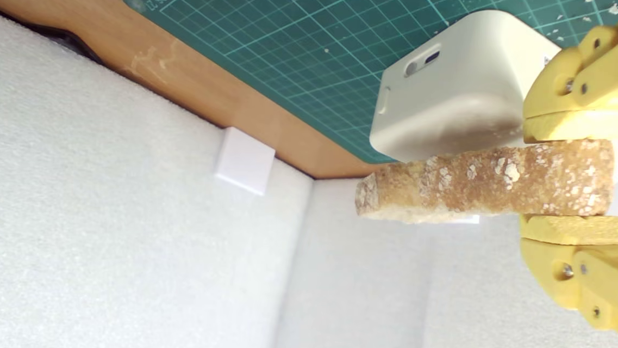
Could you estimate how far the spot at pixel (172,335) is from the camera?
About 0.436 m.
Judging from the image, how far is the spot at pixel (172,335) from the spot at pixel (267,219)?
Around 0.173 m, point to point.
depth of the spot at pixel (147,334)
Its depth is about 0.417 m.
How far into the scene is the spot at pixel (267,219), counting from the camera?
Somewhere near 0.528 m.
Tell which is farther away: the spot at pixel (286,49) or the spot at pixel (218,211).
That would be the spot at pixel (218,211).
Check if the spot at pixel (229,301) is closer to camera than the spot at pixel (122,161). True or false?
false
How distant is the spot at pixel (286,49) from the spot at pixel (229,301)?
Straight line: 0.315 m.
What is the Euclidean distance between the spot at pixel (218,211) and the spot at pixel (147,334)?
Roughly 0.149 m.
